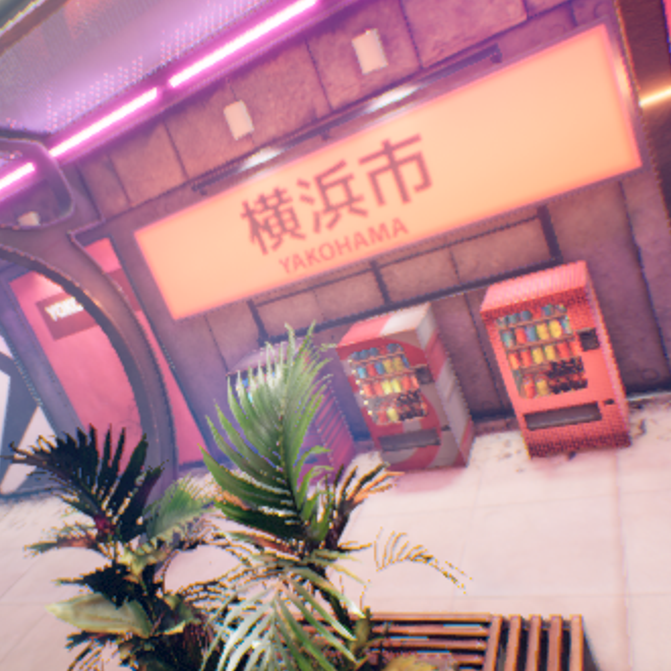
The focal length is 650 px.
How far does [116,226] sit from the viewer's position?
10.4 m

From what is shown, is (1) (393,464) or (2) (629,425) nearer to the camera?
(2) (629,425)

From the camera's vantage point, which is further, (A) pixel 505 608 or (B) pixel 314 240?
(B) pixel 314 240

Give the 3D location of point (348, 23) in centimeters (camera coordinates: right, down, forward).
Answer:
(7, -380, 824)

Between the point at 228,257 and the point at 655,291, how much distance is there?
550 cm

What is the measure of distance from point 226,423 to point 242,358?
5.81 metres

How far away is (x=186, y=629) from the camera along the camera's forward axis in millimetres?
4251

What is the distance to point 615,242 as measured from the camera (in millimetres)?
8421

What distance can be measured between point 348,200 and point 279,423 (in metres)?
5.19

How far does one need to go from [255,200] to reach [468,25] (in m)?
3.33

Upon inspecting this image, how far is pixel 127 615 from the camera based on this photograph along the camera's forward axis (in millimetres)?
4493

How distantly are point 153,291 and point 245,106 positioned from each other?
3454 mm

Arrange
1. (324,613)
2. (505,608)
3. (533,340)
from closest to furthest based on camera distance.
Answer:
(324,613) < (505,608) < (533,340)

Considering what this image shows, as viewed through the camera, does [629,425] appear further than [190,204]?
No

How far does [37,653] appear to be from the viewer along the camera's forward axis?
7.97 meters

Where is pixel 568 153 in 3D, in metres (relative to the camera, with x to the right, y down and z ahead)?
(2.49, -2.01, 7.92)

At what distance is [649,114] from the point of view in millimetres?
6440

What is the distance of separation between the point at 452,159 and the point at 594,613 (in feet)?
16.8

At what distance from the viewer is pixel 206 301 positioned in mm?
10089

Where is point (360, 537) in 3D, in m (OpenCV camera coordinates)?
(0.25, 2.52, 8.15)

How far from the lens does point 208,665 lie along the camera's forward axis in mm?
4737

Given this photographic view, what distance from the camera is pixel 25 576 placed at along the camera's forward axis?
10202 millimetres

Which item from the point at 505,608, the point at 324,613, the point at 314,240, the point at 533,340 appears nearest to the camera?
the point at 324,613
